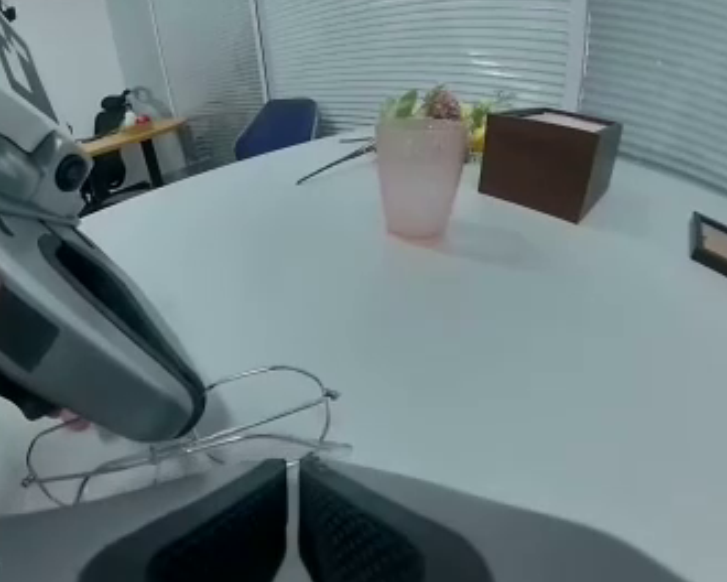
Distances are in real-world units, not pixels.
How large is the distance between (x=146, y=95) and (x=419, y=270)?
9.834 ft

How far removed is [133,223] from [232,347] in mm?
308

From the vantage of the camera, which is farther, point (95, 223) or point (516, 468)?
point (95, 223)

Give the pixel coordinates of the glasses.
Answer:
[267, 395]

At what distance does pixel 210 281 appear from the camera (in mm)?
258

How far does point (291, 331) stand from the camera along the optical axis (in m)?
0.211

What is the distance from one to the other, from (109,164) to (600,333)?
2946 millimetres

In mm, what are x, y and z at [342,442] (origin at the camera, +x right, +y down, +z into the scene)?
(-8, 71, 149)

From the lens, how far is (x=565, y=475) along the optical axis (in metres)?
0.135

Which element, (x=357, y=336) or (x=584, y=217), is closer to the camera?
(x=357, y=336)

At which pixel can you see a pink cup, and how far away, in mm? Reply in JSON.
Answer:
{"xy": [421, 177], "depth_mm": 266}

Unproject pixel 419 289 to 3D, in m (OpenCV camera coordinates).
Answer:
(0.041, -0.001, 0.249)

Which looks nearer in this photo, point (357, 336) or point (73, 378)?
point (73, 378)

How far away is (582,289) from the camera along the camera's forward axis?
25.0 cm

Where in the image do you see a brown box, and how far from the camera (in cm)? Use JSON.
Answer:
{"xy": [549, 164], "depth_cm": 33.8}

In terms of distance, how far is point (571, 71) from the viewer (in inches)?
23.80

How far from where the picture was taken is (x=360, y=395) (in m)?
0.172

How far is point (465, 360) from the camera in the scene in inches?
7.61

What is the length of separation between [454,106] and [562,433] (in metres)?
0.507

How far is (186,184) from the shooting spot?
50.6cm
